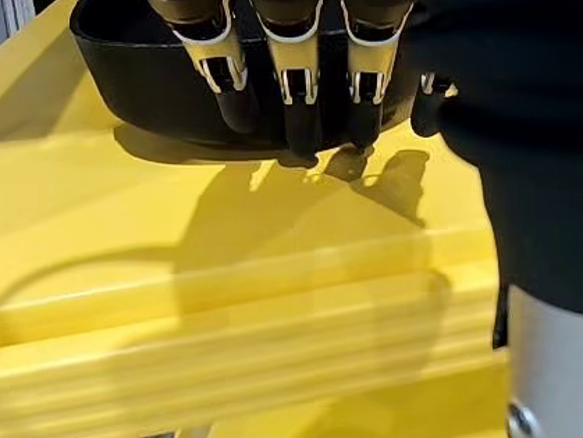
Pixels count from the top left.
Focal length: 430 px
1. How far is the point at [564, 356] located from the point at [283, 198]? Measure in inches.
4.3
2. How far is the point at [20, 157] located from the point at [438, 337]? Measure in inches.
7.5
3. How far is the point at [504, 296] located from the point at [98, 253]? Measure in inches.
4.8
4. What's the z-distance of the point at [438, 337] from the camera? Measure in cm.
13.1
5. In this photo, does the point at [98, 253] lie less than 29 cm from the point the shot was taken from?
Yes
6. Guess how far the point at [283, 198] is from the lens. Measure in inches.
6.2
